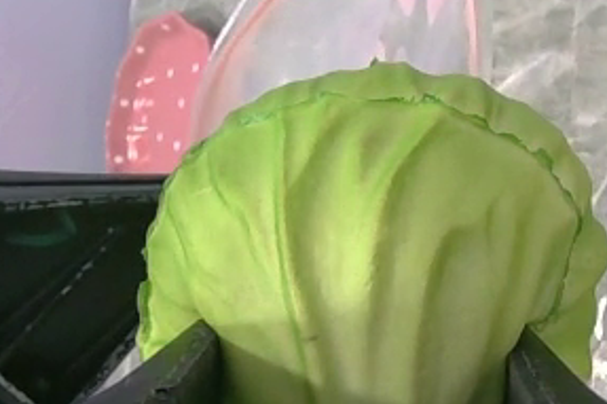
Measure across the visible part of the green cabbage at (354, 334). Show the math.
True span ≈ 7.9 cm
Edge pixels: (138, 298), (591, 374)
Apparent span = √((591 - 138)² + (374 - 298)²) = 459 px
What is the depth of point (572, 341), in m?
0.138
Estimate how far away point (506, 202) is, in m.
0.131
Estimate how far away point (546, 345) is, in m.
0.127
